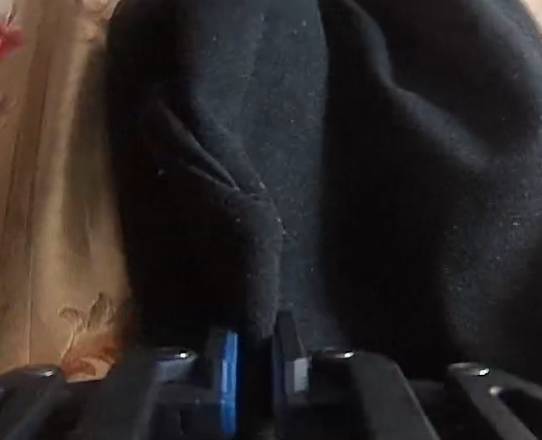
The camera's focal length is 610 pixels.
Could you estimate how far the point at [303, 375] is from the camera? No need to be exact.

0.10 meters

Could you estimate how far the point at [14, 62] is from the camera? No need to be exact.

0.25 meters

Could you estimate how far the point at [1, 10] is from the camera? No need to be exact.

0.26 meters

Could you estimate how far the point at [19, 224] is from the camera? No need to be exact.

0.21 meters

